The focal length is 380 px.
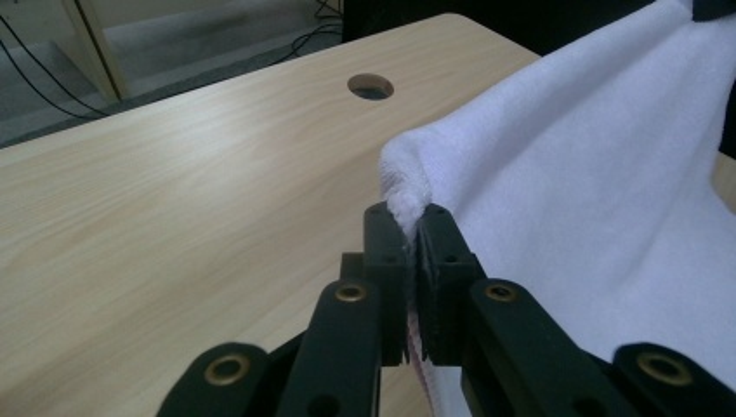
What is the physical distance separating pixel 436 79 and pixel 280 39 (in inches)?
57.90

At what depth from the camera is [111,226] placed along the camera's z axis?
9.93 inches

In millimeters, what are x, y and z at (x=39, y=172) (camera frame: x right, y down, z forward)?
(-239, -26, 272)

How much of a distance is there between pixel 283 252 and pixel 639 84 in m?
0.260

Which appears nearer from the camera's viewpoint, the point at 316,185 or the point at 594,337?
the point at 594,337

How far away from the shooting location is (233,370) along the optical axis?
0.058 meters

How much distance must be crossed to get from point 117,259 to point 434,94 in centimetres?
32.4

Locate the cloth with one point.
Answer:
[573, 183]

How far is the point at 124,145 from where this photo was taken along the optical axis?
300 millimetres

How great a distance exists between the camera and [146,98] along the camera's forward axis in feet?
4.280

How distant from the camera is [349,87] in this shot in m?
0.393

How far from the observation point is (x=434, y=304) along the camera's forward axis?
0.079 m

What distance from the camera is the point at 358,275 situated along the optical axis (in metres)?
0.087

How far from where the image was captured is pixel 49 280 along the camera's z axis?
0.224m

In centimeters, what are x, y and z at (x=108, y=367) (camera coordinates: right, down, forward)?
(-13.8, 8.4, 19.8)

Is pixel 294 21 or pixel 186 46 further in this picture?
pixel 294 21

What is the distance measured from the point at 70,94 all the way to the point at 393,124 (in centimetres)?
134.1

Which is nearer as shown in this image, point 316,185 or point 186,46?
point 316,185
